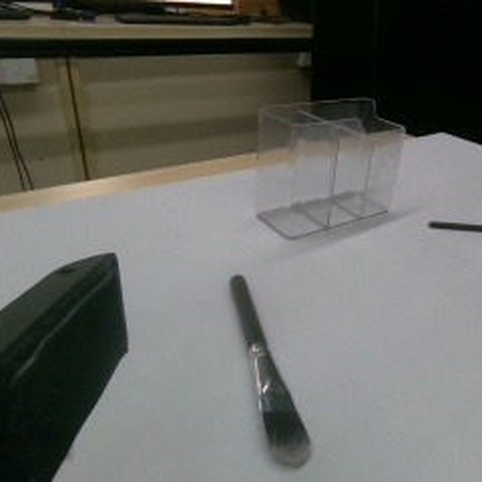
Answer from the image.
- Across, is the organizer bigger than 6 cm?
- Yes.
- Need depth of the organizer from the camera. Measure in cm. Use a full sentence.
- By my estimate, the organizer is 35.1 cm from the camera.
